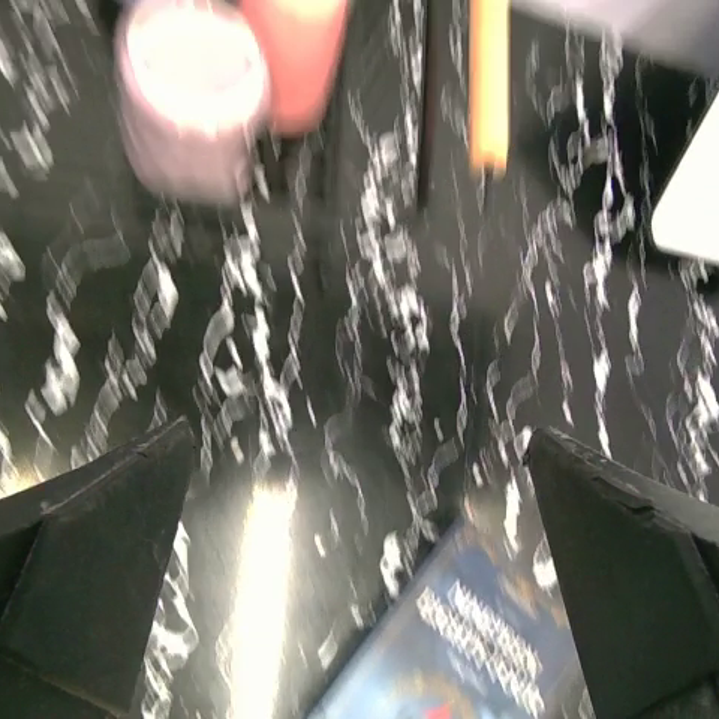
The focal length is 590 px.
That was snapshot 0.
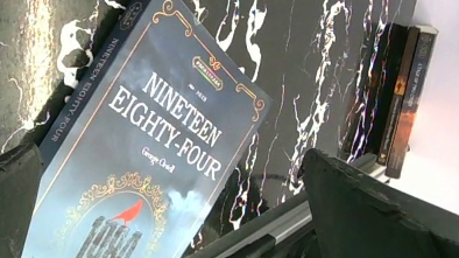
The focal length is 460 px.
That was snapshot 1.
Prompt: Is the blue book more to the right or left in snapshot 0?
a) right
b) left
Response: a)

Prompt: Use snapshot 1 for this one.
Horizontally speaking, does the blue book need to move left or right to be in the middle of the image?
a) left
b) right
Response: b)

